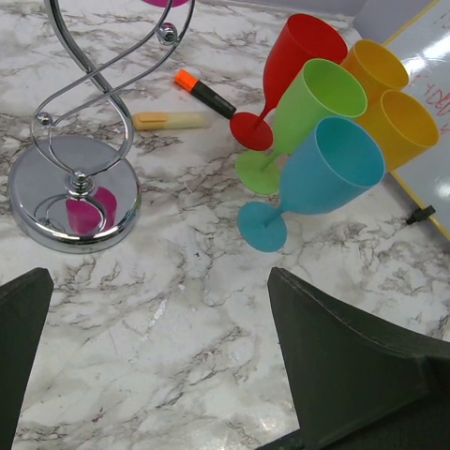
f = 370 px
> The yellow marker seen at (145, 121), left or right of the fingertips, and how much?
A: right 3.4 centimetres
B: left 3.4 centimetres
B
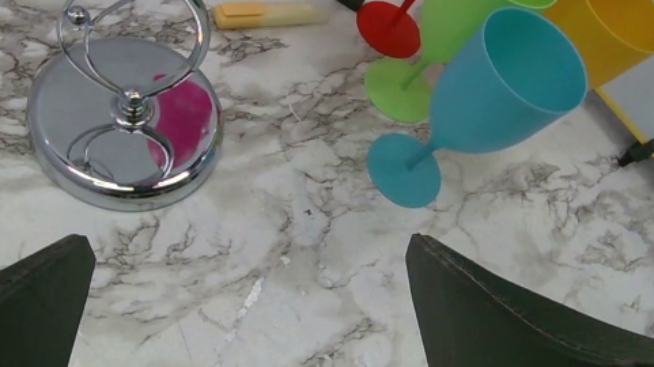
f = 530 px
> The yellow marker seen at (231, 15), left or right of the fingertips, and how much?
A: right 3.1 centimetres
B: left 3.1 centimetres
B
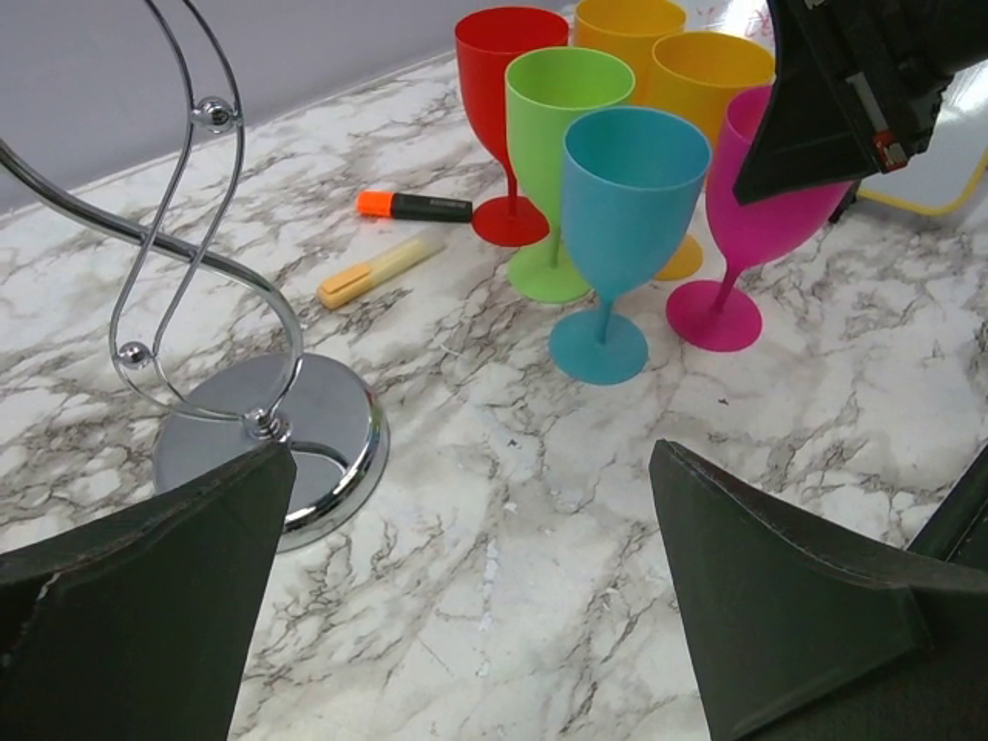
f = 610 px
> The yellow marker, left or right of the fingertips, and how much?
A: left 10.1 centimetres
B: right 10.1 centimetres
A
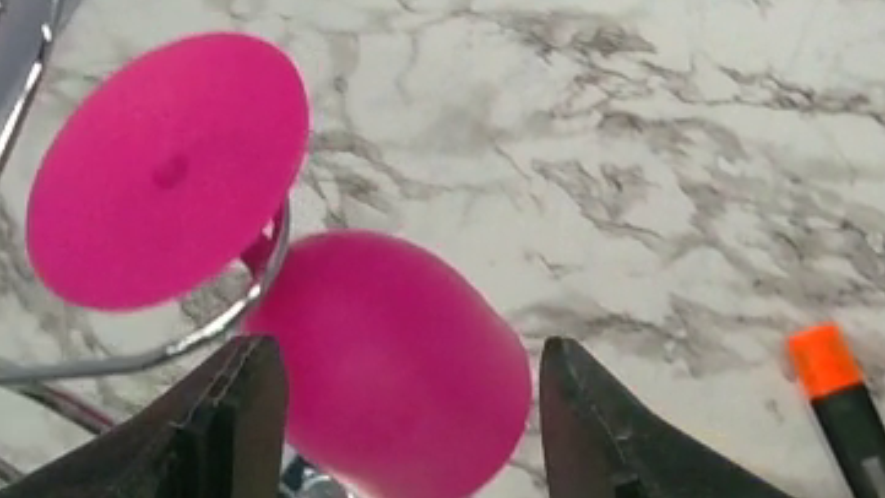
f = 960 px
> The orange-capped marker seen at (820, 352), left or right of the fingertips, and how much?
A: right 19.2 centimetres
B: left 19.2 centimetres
A
